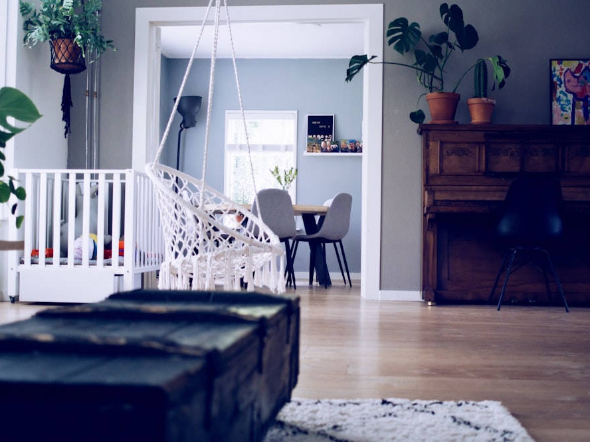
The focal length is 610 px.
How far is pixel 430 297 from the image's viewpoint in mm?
4106

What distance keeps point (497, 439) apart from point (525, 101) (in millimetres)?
3685

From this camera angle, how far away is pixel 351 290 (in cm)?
533

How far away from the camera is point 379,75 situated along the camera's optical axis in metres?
4.47

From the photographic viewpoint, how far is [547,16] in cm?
444

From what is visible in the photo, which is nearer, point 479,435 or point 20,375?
point 20,375

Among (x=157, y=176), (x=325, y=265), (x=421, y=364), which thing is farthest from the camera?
(x=325, y=265)

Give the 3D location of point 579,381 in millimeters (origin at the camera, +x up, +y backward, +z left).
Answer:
(-490, -1852, -868)

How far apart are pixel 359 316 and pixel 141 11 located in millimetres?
2852

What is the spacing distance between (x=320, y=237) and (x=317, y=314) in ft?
7.06

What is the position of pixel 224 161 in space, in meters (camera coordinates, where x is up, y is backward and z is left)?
(0.71, -7.34, 0.85)

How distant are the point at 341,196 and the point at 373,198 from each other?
1.15 meters

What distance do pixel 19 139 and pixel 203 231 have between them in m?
2.25

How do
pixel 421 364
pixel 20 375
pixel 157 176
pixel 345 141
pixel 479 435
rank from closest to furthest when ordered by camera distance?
pixel 20 375, pixel 479 435, pixel 421 364, pixel 157 176, pixel 345 141

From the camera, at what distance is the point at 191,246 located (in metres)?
2.61

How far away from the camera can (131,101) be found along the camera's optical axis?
4622 millimetres

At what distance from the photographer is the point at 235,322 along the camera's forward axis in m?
0.95

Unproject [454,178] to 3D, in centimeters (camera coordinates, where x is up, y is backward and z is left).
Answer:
(29, -416, -109)

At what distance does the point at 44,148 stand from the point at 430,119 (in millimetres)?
2786

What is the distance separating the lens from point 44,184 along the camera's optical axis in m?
3.91

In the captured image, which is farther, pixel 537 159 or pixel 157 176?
pixel 537 159

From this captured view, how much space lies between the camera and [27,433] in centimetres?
66

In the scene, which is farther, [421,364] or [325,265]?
[325,265]
